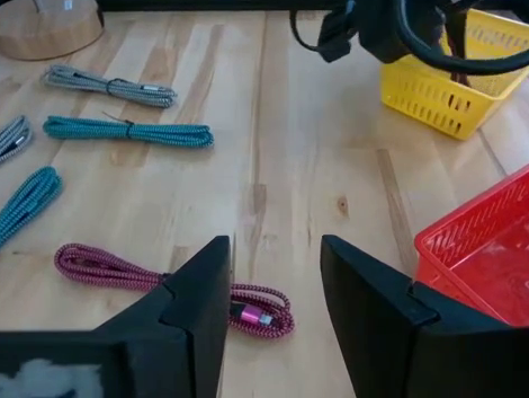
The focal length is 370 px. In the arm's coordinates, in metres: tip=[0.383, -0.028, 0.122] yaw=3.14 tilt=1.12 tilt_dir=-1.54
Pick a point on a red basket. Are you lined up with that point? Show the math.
Red basket: pixel (514, 251)
Where the gripper would land if lowered straight down: (282, 387)
Offset right in the picture ≈ 0.167 m
Offset up in the picture ≈ 0.082 m
Picture right, in the arm's axes = (cos(yaw), sin(yaw)) = (cos(3.14), sin(3.14)) = (-1.000, 0.002)
Picture up, in the arm's axes = (-sin(yaw), cos(yaw)) = (-0.002, -1.000)
Move = offset right × picture right + offset up × picture up = 0.167 × (-1.000, 0.002) + 0.082 × (-0.002, -1.000) = (-0.167, -0.082) m
Goal = tip + move = (0.383, -0.028) + (-0.167, -0.082) = (0.216, -0.110) m
Distance to move = √((-0.167)² + (-0.082)²) = 0.186 m
Lined up (within 0.02 m)? 0.186 ≥ 0.02, so no
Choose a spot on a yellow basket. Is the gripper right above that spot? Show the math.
Yellow basket: pixel (451, 106)
Where the gripper would land if lowered straight down: (282, 387)
Offset right in the picture ≈ 0.160 m
Offset up in the picture ≈ 0.209 m
Picture right, in the arm's axes = (cos(yaw), sin(yaw)) = (cos(3.14), sin(3.14)) = (-1.000, 0.002)
Picture up, in the arm's axes = (-sin(yaw), cos(yaw)) = (-0.002, -1.000)
Move = offset right × picture right + offset up × picture up = 0.160 × (-1.000, 0.002) + 0.209 × (-0.002, -1.000) = (-0.160, -0.209) m
Goal = tip + move = (0.383, -0.028) + (-0.160, -0.209) = (0.223, -0.237) m
Distance to move = √((-0.160)² + (-0.209)²) = 0.263 m
Lined up (within 0.02 m)? 0.263 ≥ 0.02, so no
